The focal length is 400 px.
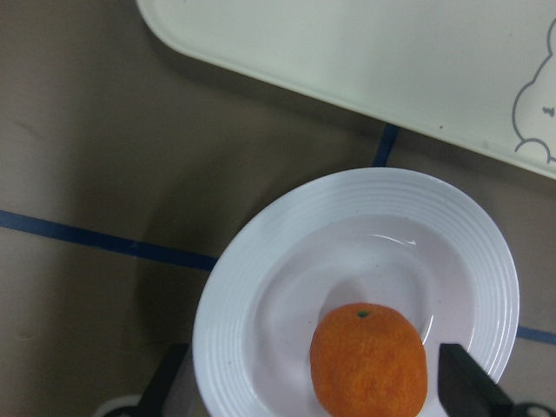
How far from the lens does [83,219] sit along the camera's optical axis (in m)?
0.261

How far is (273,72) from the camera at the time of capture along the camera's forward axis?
26.1 cm

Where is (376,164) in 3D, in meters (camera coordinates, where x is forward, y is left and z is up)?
(0.290, -0.068, 0.031)

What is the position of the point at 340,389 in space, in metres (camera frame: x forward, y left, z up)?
(0.248, -0.037, -0.113)

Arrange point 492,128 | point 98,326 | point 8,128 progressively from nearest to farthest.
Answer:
point 8,128 < point 98,326 < point 492,128

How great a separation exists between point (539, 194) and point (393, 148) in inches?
5.21

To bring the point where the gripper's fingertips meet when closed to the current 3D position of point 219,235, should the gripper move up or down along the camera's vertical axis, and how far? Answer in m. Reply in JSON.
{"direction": "up", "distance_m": 0.039}

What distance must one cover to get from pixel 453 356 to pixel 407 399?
129 millimetres

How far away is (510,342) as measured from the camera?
12.07 inches

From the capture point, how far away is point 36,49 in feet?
0.778

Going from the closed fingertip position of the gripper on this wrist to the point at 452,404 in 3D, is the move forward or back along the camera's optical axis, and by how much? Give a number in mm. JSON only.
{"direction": "back", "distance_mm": 26}

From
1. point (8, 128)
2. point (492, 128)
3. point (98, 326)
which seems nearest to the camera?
point (8, 128)

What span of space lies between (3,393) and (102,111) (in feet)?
0.676

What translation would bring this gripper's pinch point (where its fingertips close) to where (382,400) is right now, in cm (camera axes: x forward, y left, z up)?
(8.1, -4.9, -5.7)

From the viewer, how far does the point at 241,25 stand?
0.252m

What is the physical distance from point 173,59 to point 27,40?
84 millimetres

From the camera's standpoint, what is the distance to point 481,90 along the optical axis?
29.0cm

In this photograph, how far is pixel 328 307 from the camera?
0.986ft

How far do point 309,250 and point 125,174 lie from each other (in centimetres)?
13.1

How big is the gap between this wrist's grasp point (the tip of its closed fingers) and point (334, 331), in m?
0.109

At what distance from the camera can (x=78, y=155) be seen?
0.253 meters

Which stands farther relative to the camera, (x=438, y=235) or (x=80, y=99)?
(x=438, y=235)

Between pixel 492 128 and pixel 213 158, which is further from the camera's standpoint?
pixel 492 128

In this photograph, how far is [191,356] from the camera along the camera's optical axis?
14.7 centimetres

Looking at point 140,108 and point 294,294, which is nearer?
point 140,108

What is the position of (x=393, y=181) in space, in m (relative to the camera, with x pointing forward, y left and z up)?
(0.260, -0.073, 0.017)

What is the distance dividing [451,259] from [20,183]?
297mm
